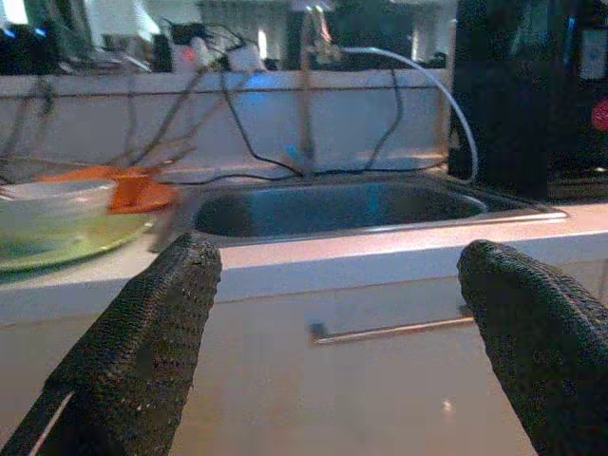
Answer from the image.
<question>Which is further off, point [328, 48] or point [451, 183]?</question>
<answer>Point [451, 183] is deeper.</answer>
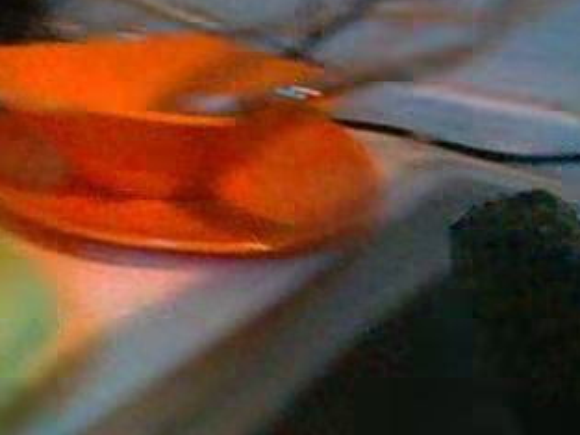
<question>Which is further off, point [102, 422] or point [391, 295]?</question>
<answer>Point [391, 295] is deeper.</answer>
